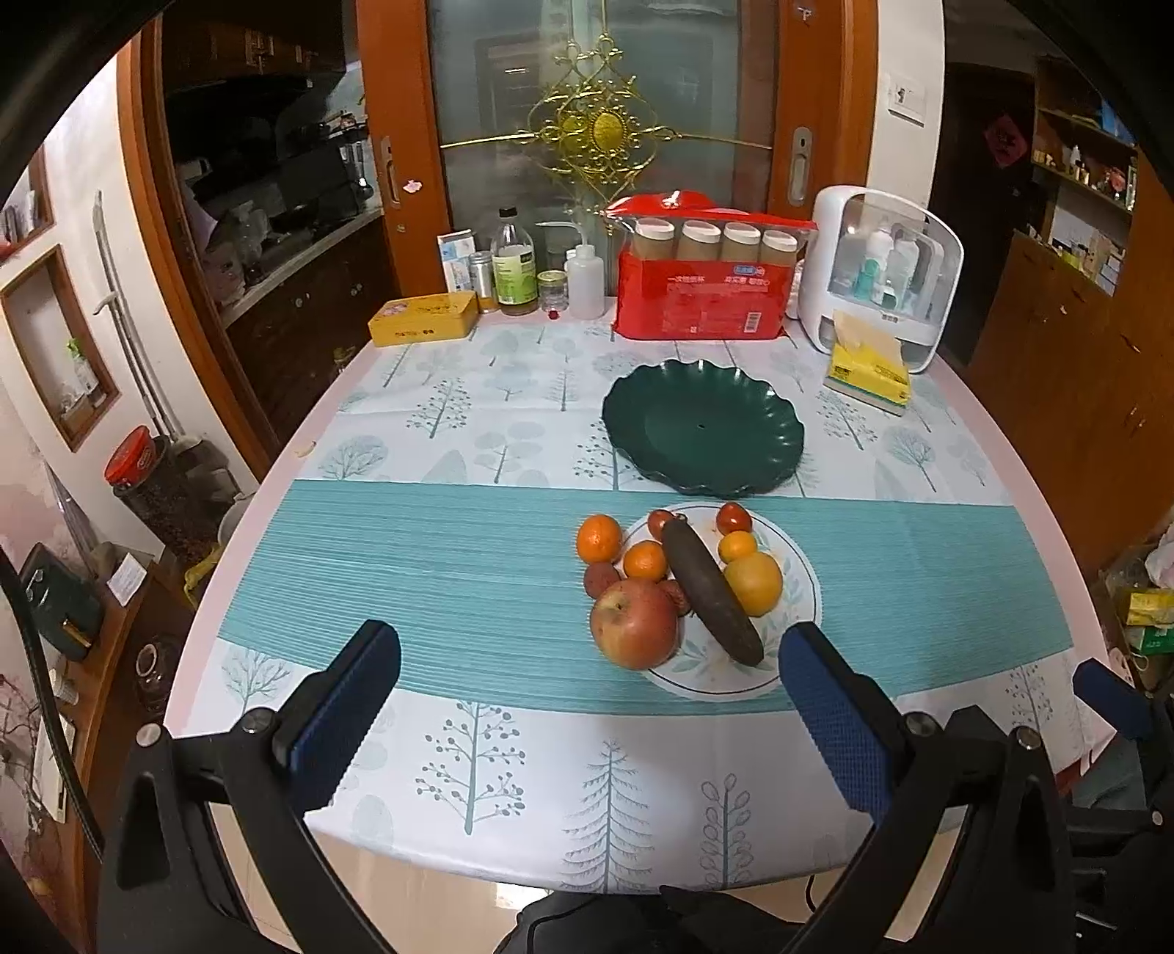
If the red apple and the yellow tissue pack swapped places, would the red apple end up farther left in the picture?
no
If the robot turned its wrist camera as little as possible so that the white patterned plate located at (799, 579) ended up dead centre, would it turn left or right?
right
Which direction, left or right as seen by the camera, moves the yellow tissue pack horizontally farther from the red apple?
right
